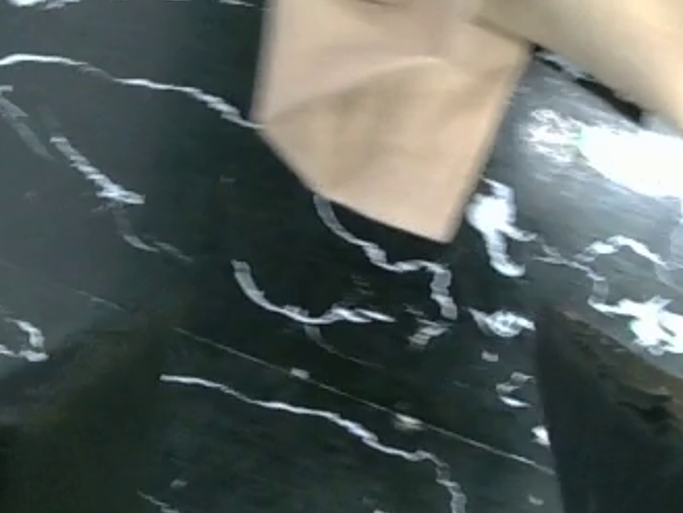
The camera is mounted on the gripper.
**Could you figure out which of the surface at (179,320) and the surface at (148,372) is farther away?**
the surface at (179,320)

**Could you check if the surface at (603,140) is closer to the camera than 3.5 inches?**
no

**How far is the surface at (372,140) from where the picture was taken?**
around 7.6 inches

**From where this photo was taken, how far away is the surface at (528,113)?**
around 7.5 inches

**Roughly how far is the surface at (179,320) from the surface at (528,113) in the actual scene?**
around 4.0 inches

**How far into the scene is the surface at (615,30), counting from the camera?**
around 6.1 inches

**Depth reading at the surface at (679,264)?**
around 7.5 inches

